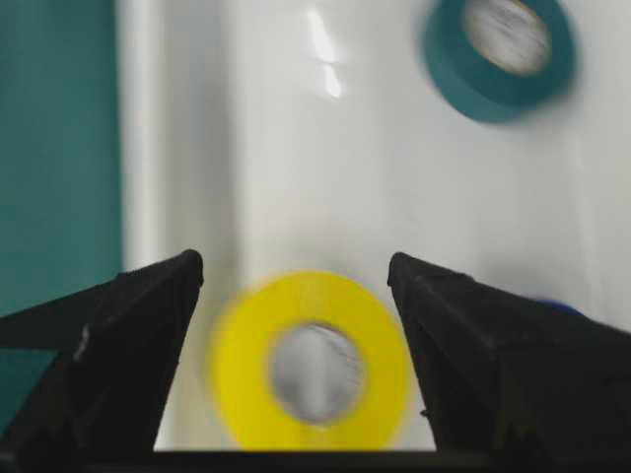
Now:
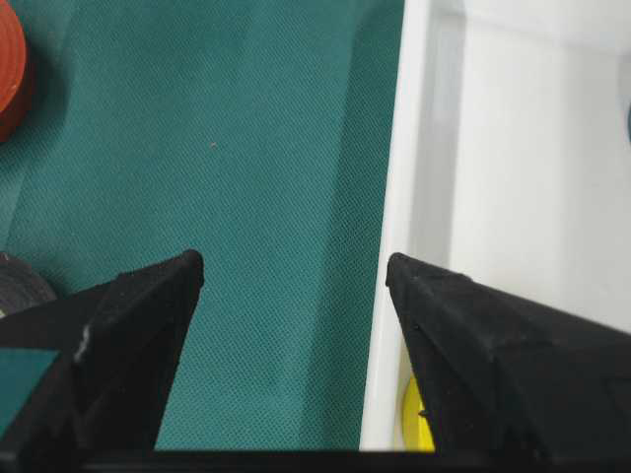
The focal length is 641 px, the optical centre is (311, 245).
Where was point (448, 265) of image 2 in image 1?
[245, 221]
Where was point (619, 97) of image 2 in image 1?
[414, 28]
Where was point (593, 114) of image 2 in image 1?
[388, 49]
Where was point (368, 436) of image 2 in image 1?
hidden
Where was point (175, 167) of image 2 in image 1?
out of view
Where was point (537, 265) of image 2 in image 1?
[341, 209]
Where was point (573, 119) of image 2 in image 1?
[368, 56]
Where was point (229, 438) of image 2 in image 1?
hidden
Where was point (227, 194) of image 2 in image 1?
out of view
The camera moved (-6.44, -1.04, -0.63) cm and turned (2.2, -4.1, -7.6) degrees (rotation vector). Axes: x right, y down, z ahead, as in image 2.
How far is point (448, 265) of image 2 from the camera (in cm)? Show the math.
Match in image 1: (245, 221)
Lens distortion: small
With the camera's turn undone = (245, 221) rotated by (-2.2, 4.1, 7.6) degrees = (293, 240)
Shift in x = 293 - 448 = -155 px
Pixels from centre = 293 - 311 = -18 px
Depth = (focal length · move right - pixels from centre · move ahead) / shift = (641 · (-6.44) - (-18) · (-0.63)) / (-155) = (-4128.04 - 11.34) / (-155) = -4139.38 / (-155) = 26.7 cm
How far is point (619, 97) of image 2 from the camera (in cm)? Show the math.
Match in image 1: (414, 28)
Lens distortion: small
With the camera's turn undone = (414, 28) rotated by (-2.2, 4.1, 7.6) degrees = (487, 70)
Shift in x = 487 - 619 = -132 px
Pixels from centre = 487 - 311 = 176 px
Depth = (focal length · move right - pixels from centre · move ahead) / shift = (641 · (-6.44) - 176 · (-0.63)) / (-132) = (-4128.04 - (-110.88)) / (-132) = -4017.16 / (-132) = 30.4 cm
